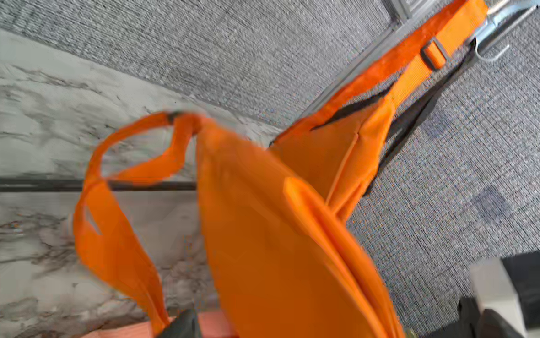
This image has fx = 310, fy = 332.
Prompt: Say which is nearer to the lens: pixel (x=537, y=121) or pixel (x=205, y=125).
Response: pixel (x=205, y=125)

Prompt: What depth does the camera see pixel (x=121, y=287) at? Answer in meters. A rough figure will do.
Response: roughly 0.35 meters

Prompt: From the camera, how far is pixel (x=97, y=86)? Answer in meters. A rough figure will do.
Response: roughly 0.52 meters

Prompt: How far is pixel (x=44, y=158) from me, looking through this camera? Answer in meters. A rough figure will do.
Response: roughly 0.40 meters

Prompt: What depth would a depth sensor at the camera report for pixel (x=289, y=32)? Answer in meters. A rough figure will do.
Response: roughly 0.69 meters

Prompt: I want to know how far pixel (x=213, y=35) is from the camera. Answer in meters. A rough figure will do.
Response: roughly 0.63 meters

